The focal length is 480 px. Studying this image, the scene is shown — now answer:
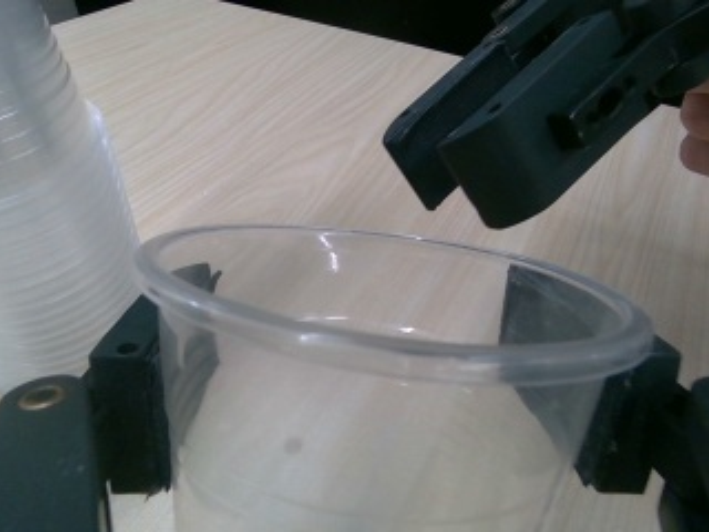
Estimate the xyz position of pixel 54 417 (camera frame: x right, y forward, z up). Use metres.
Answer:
(-0.039, 0.060, -0.020)

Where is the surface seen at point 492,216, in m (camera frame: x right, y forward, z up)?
(0.028, 0.100, 0.010)

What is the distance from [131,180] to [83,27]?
0.954ft

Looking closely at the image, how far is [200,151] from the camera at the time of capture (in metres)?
0.308

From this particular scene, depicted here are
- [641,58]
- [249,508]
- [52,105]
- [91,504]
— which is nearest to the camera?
[91,504]

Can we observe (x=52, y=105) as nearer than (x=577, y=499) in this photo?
Yes

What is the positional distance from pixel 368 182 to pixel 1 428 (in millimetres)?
256

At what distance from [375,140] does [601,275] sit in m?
0.164

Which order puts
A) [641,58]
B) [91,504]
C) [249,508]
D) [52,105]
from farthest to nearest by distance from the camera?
[52,105] → [641,58] → [249,508] → [91,504]

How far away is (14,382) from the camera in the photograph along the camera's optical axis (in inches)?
6.32

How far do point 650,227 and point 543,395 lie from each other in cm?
26.7

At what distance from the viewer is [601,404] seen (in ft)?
0.249

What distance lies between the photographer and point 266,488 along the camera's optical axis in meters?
0.067

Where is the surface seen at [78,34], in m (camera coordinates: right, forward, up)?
(-0.268, 0.442, 0.226)

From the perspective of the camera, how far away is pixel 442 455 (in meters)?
0.063

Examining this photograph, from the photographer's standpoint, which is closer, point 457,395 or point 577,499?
point 457,395

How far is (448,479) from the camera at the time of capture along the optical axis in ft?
0.213

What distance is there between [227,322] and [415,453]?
2.9 cm

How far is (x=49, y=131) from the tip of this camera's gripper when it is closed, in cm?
9.4

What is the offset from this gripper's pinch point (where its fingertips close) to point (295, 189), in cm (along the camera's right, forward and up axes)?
(-3.5, 17.2, 5.3)

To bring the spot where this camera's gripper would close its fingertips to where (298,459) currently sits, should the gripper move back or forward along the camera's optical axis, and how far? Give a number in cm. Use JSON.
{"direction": "back", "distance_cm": 5.0}

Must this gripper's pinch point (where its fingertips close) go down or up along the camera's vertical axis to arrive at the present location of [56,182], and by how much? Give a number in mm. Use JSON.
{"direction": "up", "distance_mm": 31}

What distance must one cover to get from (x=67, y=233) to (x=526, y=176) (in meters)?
0.127

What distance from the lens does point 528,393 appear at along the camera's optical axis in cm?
6.3

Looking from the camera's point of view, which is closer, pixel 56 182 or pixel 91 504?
pixel 91 504

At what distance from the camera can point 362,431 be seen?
0.061 m

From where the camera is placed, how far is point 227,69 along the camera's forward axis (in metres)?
0.401
